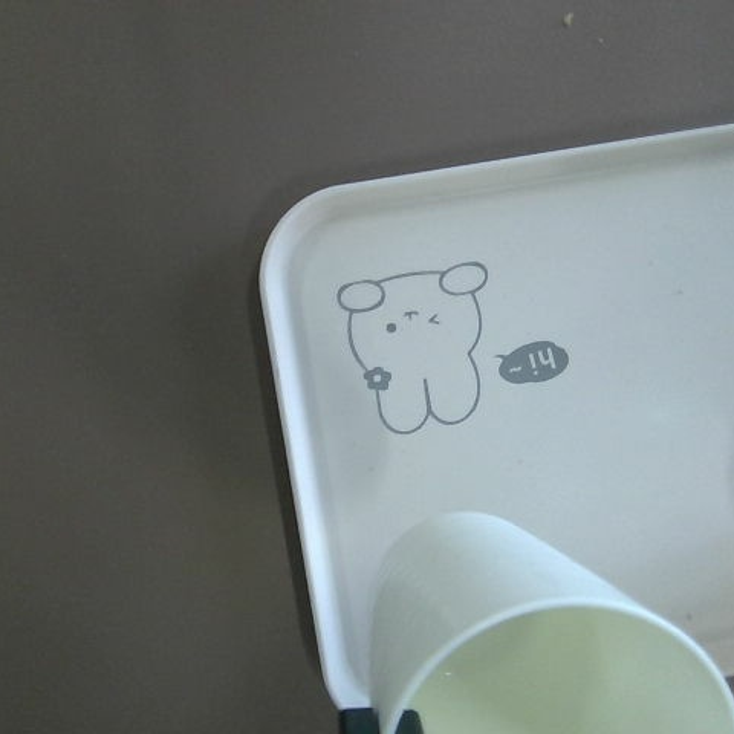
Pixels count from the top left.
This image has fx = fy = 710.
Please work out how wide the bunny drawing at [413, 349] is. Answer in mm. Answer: 50 mm
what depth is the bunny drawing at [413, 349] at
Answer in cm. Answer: 28.3 cm
